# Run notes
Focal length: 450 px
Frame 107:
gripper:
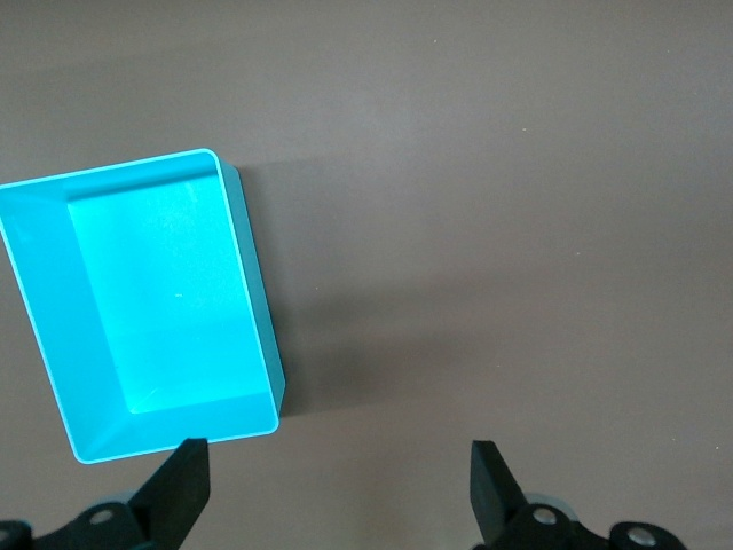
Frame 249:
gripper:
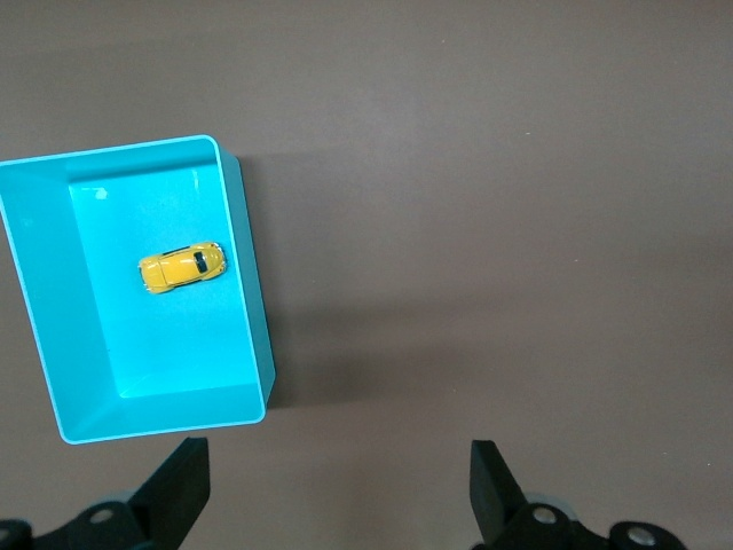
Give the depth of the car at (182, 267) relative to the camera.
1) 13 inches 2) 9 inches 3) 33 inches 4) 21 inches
4

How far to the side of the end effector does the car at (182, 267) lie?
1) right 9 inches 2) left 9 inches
2

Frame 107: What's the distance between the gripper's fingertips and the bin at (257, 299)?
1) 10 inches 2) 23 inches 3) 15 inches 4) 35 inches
3

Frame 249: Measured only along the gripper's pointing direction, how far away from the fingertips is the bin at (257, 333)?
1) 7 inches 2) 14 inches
2

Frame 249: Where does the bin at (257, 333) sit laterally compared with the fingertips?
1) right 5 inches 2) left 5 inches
2

